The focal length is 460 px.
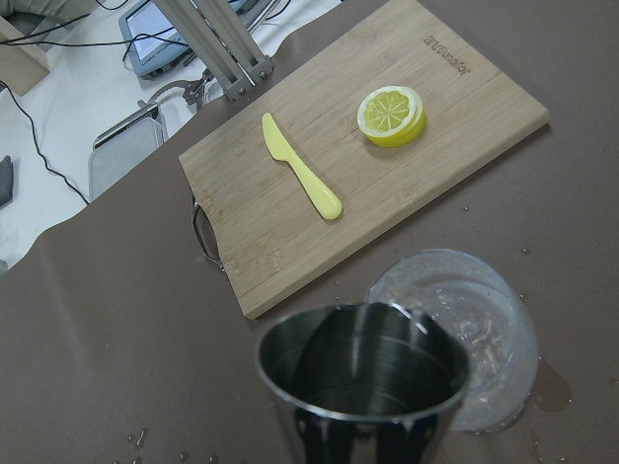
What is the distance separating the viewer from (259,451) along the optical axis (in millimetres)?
394

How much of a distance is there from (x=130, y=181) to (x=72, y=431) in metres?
0.306

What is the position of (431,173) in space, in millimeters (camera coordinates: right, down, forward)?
(111, -53, 415)

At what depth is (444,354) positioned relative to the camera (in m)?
0.204

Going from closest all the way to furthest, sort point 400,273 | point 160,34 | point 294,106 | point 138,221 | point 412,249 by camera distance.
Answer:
point 400,273
point 412,249
point 294,106
point 138,221
point 160,34

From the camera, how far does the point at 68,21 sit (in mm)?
1165

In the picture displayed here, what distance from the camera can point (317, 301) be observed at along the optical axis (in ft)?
1.404

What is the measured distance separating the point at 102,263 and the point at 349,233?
329 mm

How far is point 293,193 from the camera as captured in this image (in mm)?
469

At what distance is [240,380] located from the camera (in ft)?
1.404

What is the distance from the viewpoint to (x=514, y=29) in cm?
45.8

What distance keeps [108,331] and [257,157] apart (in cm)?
25.9

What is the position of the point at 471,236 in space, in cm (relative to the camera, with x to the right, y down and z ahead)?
(13.9, 0.4, 39.4)

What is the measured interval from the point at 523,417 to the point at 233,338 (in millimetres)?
261

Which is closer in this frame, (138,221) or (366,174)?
(366,174)

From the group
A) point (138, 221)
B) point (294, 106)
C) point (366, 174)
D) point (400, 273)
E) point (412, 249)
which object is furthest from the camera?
point (138, 221)

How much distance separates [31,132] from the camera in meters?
0.979

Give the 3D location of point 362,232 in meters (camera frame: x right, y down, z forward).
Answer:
(0.049, 0.000, 0.419)

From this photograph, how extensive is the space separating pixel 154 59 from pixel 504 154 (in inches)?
26.59

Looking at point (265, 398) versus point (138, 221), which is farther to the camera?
point (138, 221)

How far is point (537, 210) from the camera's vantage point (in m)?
0.379

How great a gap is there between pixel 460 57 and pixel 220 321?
0.355 meters

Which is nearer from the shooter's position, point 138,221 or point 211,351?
point 211,351
